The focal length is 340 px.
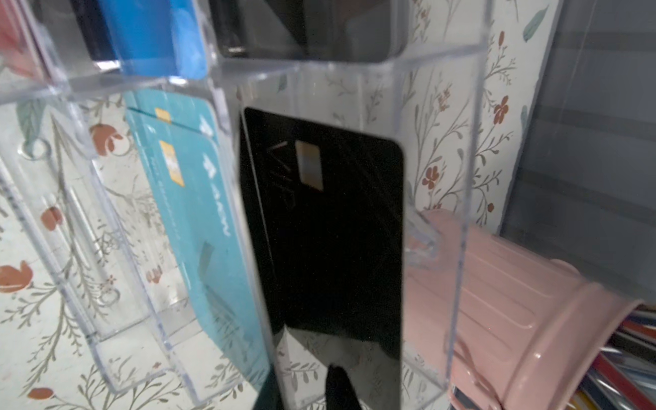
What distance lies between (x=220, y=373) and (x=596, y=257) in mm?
314

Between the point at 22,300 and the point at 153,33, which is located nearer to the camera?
the point at 153,33

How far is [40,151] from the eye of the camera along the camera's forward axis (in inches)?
4.22

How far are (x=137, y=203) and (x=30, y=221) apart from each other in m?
0.03

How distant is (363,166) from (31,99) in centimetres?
10.6

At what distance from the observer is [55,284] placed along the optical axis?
124 millimetres

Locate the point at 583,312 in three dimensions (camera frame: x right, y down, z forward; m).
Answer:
(0.116, 0.046, 0.164)

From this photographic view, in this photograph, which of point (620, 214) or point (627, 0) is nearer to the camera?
point (627, 0)

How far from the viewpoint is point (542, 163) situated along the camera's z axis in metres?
0.33

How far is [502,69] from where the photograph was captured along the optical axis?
0.24 m

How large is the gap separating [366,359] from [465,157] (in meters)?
0.18

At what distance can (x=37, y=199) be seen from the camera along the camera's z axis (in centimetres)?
11.1

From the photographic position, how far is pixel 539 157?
326mm

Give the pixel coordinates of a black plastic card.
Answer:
(329, 223)

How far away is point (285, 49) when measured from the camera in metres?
0.07

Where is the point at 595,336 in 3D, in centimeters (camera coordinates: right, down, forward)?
(11.5, 5.3, 15.5)

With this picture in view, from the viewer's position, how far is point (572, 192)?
0.31m

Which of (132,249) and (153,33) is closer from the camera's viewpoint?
(153,33)

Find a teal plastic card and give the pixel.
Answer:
[199, 223]
